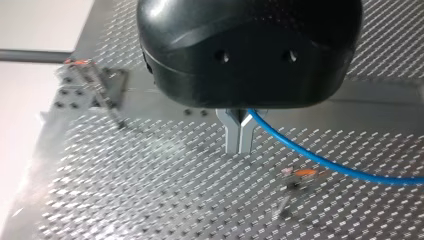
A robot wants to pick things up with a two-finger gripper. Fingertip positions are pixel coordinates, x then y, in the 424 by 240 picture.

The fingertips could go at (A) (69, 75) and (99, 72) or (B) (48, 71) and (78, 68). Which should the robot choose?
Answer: A

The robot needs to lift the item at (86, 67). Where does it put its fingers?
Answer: [[69, 77], [98, 65]]

